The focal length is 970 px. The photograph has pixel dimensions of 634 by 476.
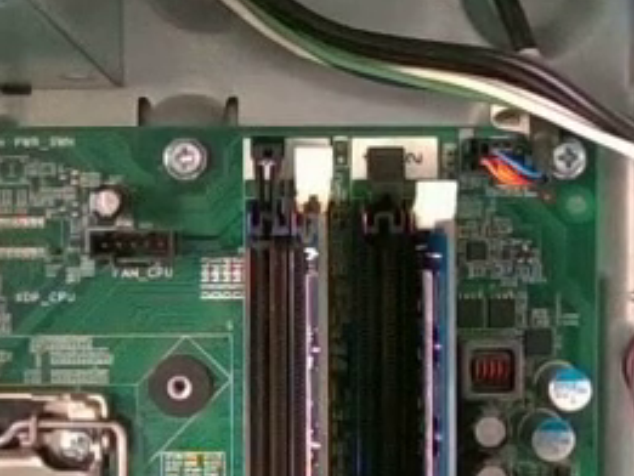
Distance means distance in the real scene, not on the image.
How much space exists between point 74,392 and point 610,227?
11.1cm

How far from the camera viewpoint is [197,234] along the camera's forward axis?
18.4 centimetres

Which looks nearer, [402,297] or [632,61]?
[402,297]

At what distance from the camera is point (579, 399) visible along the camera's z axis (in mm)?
179

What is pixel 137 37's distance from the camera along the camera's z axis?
193 mm

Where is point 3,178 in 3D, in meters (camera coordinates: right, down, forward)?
(-0.060, -0.011, 0.182)

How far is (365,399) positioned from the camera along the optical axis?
0.17 metres

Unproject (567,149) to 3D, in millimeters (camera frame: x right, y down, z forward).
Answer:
(47, -17, 186)

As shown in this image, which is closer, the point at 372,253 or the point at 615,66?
the point at 372,253

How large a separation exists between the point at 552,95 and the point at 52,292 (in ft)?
0.33

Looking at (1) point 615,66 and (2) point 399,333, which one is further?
(1) point 615,66

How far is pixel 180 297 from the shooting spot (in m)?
0.18

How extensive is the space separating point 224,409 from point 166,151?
0.05 metres

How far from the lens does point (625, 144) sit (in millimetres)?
176

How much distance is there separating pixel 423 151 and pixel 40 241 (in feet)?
0.24

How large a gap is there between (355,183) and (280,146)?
0.02 meters

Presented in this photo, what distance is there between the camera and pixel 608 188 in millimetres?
196

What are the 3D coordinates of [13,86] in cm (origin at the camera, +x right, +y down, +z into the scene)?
(-6.0, -3.0, 18.7)

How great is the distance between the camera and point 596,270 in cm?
18.8

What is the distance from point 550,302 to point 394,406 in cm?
4.0

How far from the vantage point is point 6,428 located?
0.18 meters
